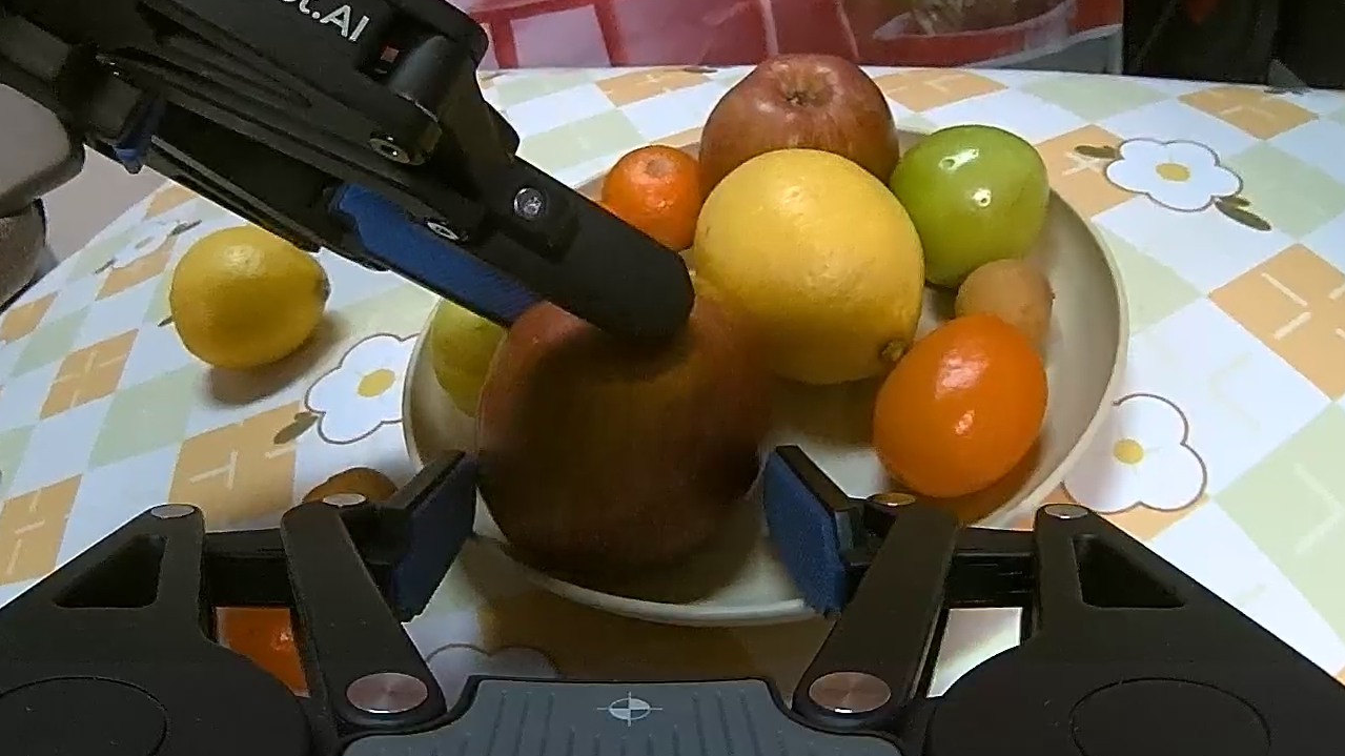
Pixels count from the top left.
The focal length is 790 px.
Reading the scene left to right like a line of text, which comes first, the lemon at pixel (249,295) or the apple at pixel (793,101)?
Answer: The lemon
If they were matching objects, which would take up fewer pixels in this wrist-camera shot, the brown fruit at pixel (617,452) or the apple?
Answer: The apple
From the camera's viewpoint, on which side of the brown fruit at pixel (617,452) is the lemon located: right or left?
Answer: Left
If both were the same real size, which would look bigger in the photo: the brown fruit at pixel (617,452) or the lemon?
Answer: The brown fruit
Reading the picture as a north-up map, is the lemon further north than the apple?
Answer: No
